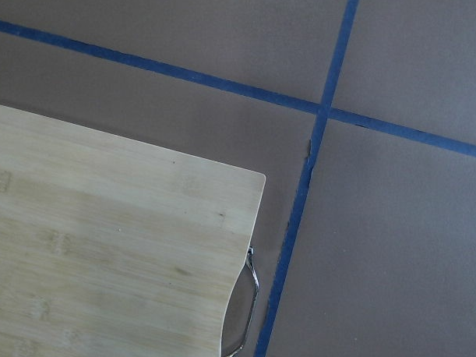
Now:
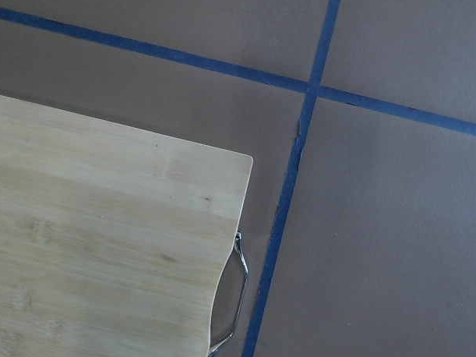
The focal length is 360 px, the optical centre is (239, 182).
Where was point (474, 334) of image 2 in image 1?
out of view
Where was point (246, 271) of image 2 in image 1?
[257, 285]
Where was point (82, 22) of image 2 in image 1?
[104, 43]
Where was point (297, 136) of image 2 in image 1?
[308, 155]
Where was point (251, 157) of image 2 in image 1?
[264, 175]
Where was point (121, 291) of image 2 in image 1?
[136, 302]
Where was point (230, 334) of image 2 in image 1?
[241, 347]
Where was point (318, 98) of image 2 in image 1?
[329, 119]
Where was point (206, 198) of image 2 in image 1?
[220, 214]
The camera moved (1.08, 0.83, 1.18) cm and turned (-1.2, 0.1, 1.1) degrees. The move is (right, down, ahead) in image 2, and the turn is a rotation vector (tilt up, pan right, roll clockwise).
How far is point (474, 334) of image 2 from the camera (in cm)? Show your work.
In image 1: out of view, so can't triangulate
Depth ~ 31.6 cm
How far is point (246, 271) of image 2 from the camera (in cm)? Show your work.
In image 1: (257, 285)
Lens distortion: small
Corrected for the turn = (257, 285) rotated by (1.2, -0.1, -1.1) degrees = (258, 277)
Shift in x = 258 - 246 = 12 px
Pixels from centre = 258 - 239 = 19 px
Depth = (focal length * move right - pixels from centre * move ahead) / shift = (360 * 1.08 - 19 * 1.18) / 12 = (388.8 - 22.42) / 12 = 366.38 / 12 = 30.5 cm
